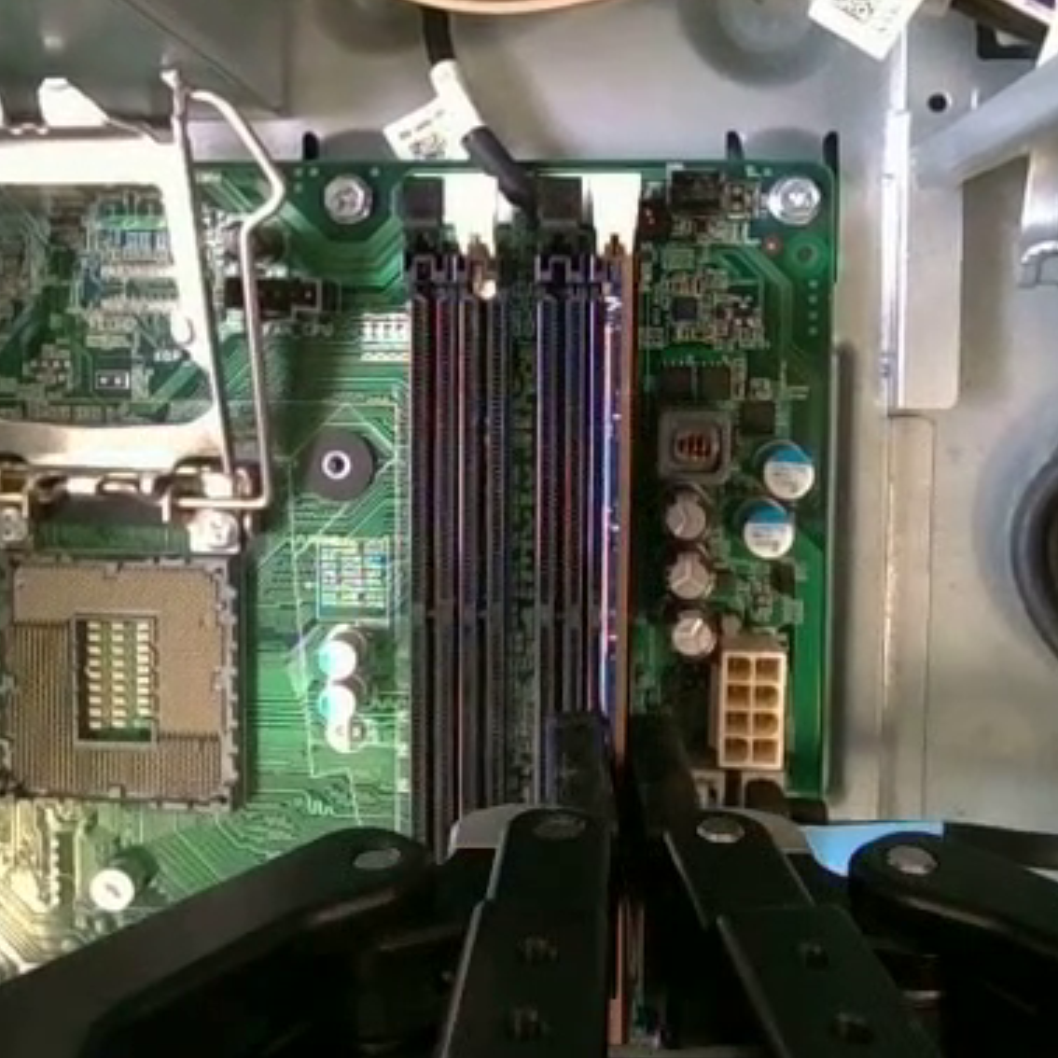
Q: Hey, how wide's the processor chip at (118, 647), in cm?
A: 4.0 centimetres
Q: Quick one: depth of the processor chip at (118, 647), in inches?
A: 7.3 inches
